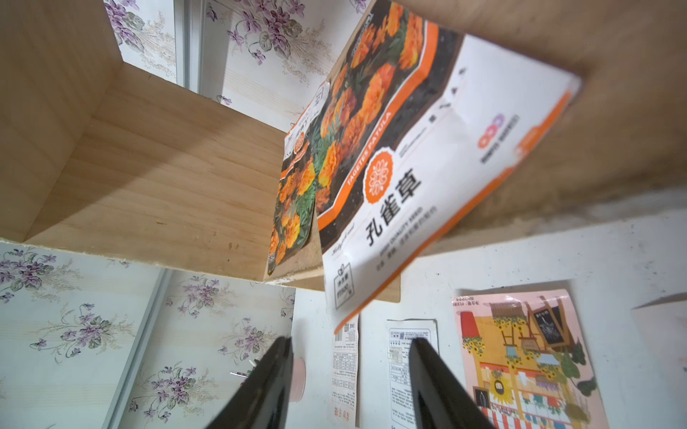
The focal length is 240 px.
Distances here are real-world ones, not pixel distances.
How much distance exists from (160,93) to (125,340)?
656 mm

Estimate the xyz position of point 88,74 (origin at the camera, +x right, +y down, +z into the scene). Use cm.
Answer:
(-24.2, -12.1, 22.6)

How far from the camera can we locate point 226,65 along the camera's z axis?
0.402 meters

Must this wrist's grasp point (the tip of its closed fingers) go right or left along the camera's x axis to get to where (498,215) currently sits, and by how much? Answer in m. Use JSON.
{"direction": "right", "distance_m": 0.038}

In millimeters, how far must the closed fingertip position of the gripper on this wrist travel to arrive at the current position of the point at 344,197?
72

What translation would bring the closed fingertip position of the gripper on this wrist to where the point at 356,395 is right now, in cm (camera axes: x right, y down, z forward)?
(1.7, 23.9, 31.3)

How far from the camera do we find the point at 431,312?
1.070ft

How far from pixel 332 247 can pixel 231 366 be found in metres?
0.784

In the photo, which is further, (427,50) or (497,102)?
(427,50)

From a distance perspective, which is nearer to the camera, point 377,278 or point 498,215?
point 498,215

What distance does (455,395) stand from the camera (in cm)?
6.6

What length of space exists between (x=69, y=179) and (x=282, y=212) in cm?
19.9

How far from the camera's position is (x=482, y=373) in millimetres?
252

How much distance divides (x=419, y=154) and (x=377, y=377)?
1.305 ft

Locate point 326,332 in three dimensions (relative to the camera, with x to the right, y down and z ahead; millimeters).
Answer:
(-45, 261, 564)

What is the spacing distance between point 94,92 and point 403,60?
1.011 ft

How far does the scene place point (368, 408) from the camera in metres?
0.385

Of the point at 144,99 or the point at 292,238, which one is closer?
the point at 292,238

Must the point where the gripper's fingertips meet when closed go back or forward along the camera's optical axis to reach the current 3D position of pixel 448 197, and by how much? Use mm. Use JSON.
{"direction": "back", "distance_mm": 22}

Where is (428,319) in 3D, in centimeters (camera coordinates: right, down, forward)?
(11.2, 13.5, 32.6)

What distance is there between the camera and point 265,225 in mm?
307

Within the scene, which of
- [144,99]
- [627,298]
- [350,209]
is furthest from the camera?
[144,99]

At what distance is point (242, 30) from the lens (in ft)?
1.176

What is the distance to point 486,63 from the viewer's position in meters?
0.071

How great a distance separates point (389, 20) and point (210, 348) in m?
0.852

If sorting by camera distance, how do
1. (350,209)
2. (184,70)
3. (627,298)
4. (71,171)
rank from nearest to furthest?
(350,209) → (627,298) → (71,171) → (184,70)

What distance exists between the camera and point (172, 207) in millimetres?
262
